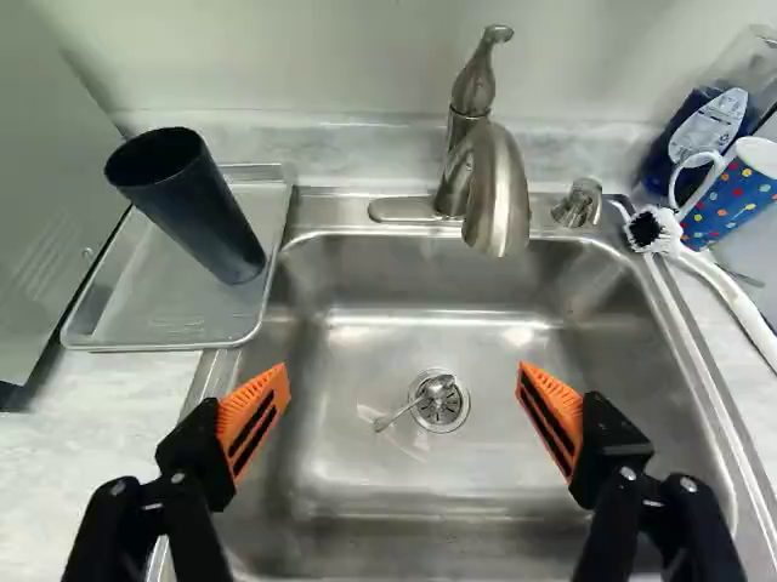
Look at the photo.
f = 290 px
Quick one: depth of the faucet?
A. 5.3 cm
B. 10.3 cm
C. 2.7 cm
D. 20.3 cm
D
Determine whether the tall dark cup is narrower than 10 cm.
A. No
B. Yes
B
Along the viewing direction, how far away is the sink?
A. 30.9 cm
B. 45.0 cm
B
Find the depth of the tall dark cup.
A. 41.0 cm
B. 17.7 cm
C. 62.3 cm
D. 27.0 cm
D
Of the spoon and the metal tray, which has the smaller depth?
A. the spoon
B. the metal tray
B
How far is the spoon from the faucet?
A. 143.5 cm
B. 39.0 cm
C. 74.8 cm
B
